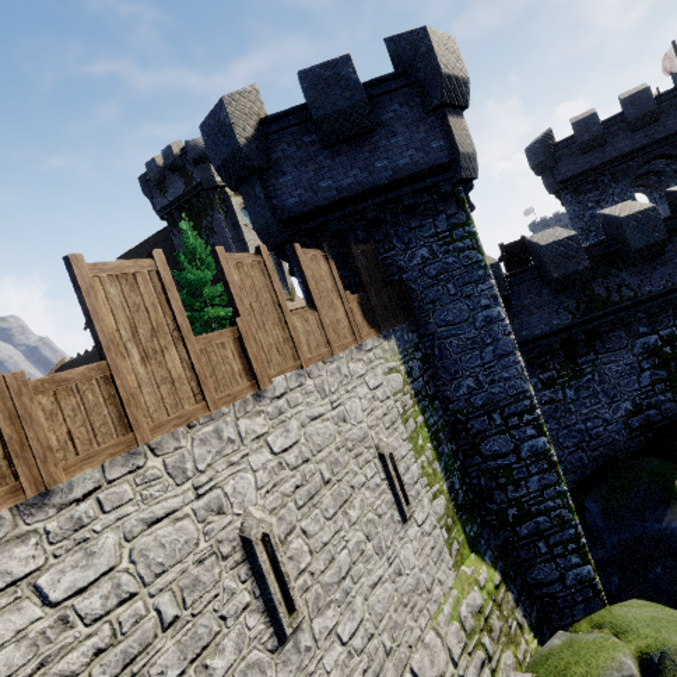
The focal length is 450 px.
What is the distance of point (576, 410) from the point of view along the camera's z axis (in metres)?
16.7

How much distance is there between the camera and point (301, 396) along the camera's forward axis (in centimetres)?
747

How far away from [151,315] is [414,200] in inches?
303

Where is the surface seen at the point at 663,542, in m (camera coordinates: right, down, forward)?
(9.85, 6.15, 12.98)

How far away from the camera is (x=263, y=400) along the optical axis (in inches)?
267

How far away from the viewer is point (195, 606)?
520cm

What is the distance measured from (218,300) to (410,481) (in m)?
24.9

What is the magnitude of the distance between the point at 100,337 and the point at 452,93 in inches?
392

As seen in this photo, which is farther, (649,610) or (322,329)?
(649,610)

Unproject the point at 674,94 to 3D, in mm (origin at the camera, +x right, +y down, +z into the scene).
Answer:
(17302, -12556, 21219)

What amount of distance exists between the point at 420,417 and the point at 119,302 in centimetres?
719

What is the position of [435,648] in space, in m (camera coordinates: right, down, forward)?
(1.81, 5.66, 8.28)

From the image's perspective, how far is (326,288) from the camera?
29.1 feet

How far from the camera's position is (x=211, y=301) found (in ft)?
99.7

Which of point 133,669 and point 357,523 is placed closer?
point 133,669

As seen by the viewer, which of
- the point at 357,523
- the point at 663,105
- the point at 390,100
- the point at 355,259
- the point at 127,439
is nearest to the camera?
the point at 127,439

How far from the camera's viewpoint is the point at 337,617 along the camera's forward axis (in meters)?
6.81

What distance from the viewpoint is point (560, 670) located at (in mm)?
8929

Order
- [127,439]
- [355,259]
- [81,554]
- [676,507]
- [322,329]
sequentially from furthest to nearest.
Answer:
[676,507] → [355,259] → [322,329] → [127,439] → [81,554]

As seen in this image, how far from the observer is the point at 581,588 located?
11852mm

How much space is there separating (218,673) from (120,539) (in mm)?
1939

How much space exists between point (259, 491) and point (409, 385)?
203 inches

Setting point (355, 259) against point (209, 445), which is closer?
point (209, 445)
